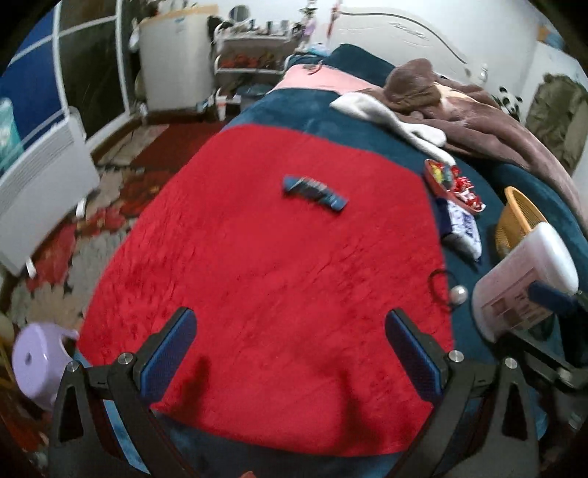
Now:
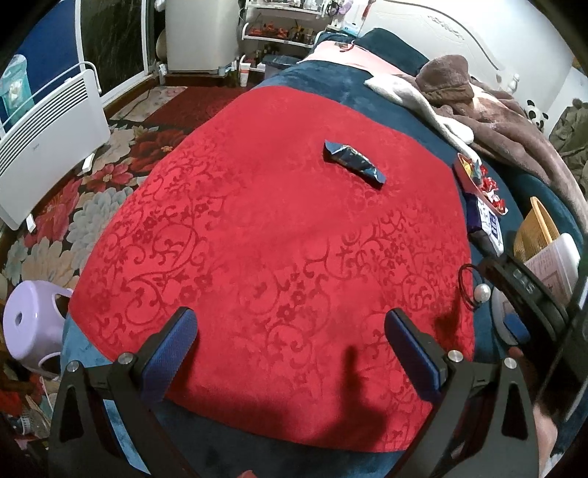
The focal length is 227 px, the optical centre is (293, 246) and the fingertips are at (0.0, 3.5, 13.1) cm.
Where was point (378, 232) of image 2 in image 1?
[336, 257]
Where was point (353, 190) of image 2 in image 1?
[312, 221]
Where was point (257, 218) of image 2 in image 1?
[223, 259]
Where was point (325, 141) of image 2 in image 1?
[285, 177]
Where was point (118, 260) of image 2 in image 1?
[115, 302]
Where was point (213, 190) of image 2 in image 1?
[185, 238]
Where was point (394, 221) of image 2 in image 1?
[354, 243]
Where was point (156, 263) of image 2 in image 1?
[145, 303]
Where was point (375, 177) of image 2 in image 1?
[332, 205]
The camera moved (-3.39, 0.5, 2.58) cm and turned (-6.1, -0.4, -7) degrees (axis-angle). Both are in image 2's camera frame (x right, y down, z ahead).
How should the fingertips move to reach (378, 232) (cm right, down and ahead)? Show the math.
In image 1: (336, 257)
Lens distortion: too large to triangulate
Depth: about 20.3 cm
Right of the camera: about 8.0 cm
Down from the camera: about -1.3 cm
Offset = (right, down, depth) - fingertips = (8.0, -1.3, 20.3) - (0.0, 3.5, 13.1) = (8.0, -4.8, 7.2) cm
Between the fingers? no
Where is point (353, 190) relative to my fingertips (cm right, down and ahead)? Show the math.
In image 1: (312, 221)
Lens distortion: too large to triangulate
Depth: about 22.3 cm
Right of the camera: about 6.2 cm
Down from the camera: about -5.8 cm
Offset = (right, down, depth) - fingertips = (6.2, -5.8, 22.3) - (0.0, 3.5, 13.1) = (6.2, -9.3, 9.2) cm
Between the fingers? no
